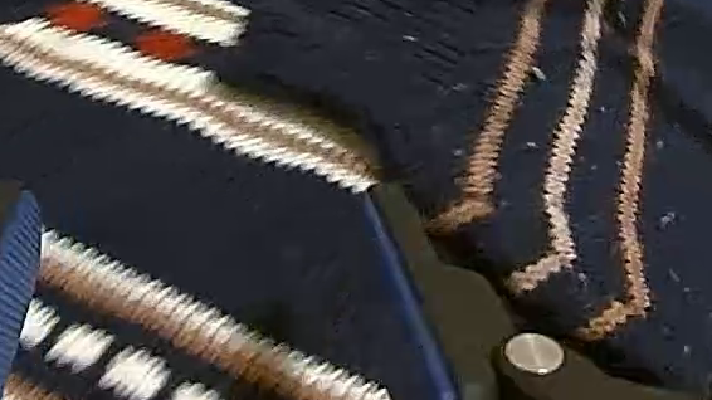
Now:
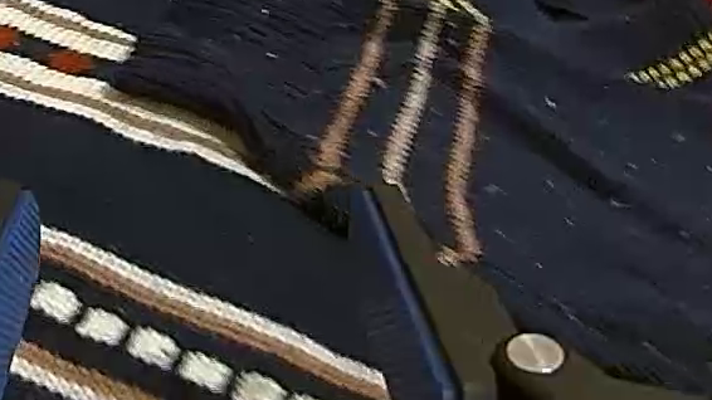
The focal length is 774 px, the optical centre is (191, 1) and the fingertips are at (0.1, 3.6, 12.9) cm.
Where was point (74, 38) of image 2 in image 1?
[172, 14]
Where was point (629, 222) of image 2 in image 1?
out of view
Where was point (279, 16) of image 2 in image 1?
out of view
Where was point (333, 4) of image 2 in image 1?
out of view
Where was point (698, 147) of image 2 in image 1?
out of view
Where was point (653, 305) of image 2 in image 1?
out of view
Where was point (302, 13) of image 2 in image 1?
out of view
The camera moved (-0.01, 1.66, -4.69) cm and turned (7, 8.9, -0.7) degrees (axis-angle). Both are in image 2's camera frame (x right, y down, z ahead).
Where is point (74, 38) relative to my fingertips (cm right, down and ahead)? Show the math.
In image 1: (172, 14)
Lens distortion: small
Corrected for the turn = (172, 14) rotated by (-7, -8.9, 0.7) degrees = (49, 109)
Disparity in y = 109 - 38 = 71 px
Pixels from centre = 109 - 1 = 108 px
Depth = (focal length * move down - pixels from centre * move ahead) / disparity = (774 * 1.66 - 108 * (-4.69)) / 71 = (1284.84 - (-506.52)) / 71 = 1791.36 / 71 = 25.2 cm
Right of the camera = (x - centre x) * depth / focal length = (74 - 191) * 25.2 / 774 = -3.8 cm
Down from the camera = (y - centre y) * depth / focal length = (38 - 1) * 25.2 / 774 = 1.2 cm
From the fingertips = (right, down, depth) - fingertips = (-3.8, 1.2, 25.2) - (0.1, 3.6, 12.9) = (-3.9, -2.4, 12.3) cm
Is that point where the fingertips would close? no
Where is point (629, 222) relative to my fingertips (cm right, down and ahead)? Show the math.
In image 1: out of view, so can't triangulate
Estimated depth ~ 20.3 cm
Right of the camera ~ 13.4 cm
Down from the camera ~ 6.8 cm
From the fingertips = (right, down, depth) - fingertips = (13.4, 6.8, 20.3) - (0.1, 3.6, 12.9) = (13.3, 3.2, 7.4) cm
Is that point where the fingertips would close? no
